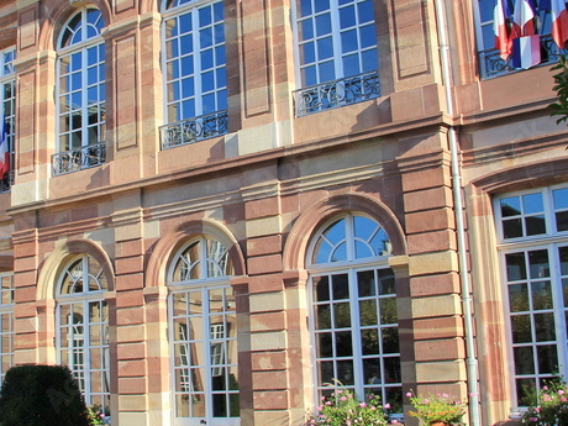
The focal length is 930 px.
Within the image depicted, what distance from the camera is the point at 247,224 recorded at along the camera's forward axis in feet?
38.9

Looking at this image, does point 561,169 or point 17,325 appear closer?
point 561,169

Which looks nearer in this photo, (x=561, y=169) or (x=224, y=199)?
(x=561, y=169)

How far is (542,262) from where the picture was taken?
33.7 feet

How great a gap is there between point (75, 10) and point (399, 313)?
745 centimetres

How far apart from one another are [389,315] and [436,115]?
235 centimetres

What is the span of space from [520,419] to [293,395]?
266 cm

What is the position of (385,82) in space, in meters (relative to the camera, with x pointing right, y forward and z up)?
(1.19, 11.09, 1.55)

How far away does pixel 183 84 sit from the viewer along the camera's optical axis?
13.1 m

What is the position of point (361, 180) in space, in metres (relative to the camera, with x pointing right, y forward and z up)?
(0.90, 11.14, 0.38)

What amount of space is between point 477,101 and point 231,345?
14.3 ft

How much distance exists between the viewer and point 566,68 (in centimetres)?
643

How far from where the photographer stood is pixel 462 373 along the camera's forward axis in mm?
10227

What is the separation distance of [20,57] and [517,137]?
8445 millimetres

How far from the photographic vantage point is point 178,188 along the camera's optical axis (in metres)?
12.6

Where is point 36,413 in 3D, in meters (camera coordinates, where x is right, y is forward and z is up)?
(-1.98, 7.33, -1.61)

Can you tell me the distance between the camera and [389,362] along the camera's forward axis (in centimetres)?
1090

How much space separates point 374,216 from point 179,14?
4.49 meters

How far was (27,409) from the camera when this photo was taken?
24.1ft

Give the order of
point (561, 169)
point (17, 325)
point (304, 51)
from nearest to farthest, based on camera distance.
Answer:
point (561, 169), point (304, 51), point (17, 325)

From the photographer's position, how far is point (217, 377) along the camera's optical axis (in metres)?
12.3

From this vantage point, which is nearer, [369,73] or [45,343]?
[369,73]

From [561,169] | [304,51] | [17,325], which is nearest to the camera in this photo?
[561,169]
